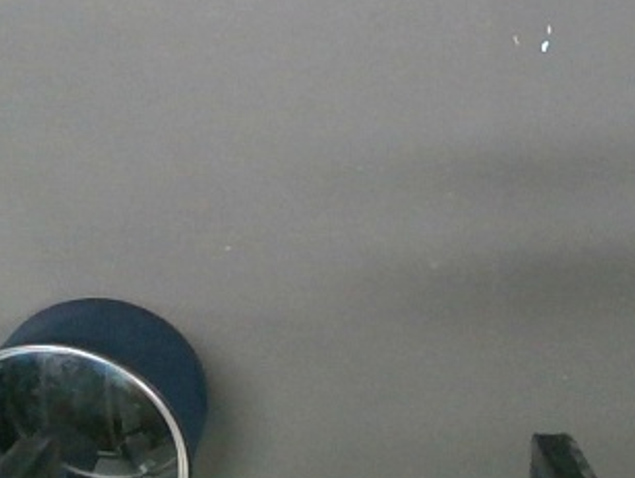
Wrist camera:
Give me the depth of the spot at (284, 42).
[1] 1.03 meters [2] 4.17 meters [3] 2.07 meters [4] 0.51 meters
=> [4]
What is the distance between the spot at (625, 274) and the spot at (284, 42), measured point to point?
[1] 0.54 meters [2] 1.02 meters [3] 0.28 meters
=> [3]
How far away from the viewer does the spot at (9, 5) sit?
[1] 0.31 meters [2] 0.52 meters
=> [2]
